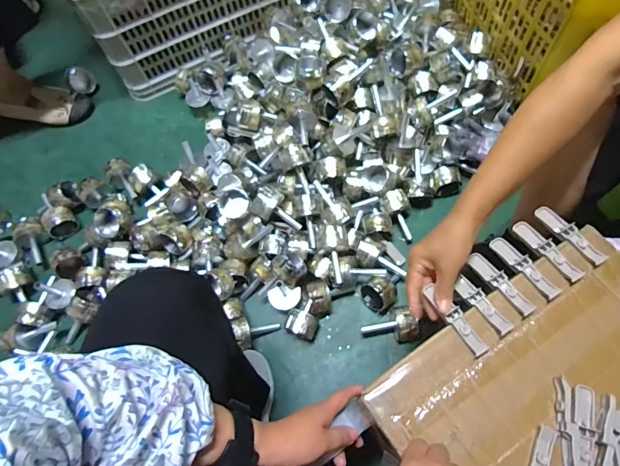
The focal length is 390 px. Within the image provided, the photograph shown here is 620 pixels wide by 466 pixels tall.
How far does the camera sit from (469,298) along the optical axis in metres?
0.479

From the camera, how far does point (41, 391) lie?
279 mm

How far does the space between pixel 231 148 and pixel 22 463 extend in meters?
0.732

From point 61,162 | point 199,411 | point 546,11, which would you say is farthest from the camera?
point 61,162

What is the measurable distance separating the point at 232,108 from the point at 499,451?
817 mm

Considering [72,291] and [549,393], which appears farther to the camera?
[72,291]

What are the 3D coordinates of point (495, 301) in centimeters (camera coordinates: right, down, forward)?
(22.7, 8.4, 46.9)

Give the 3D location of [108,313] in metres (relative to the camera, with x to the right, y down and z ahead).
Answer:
(-0.202, 0.081, 0.395)

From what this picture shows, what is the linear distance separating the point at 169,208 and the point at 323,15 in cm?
54.7

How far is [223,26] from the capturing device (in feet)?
3.294

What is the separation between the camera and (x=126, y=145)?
1.011 m

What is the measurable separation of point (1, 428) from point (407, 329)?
0.597m

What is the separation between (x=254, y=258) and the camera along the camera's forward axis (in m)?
0.816

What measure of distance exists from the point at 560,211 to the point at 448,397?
14.43 inches

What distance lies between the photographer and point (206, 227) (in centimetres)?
82.2

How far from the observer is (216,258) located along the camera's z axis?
81.9cm

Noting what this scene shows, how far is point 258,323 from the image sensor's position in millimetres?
781

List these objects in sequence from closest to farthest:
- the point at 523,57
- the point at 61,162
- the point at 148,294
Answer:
the point at 148,294
the point at 523,57
the point at 61,162

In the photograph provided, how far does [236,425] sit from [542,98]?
0.476 meters

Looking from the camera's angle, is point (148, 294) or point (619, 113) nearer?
point (148, 294)

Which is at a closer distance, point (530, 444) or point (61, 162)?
point (530, 444)

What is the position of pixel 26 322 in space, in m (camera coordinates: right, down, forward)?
(-0.555, 0.175, 0.776)

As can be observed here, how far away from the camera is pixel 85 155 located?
1.004m
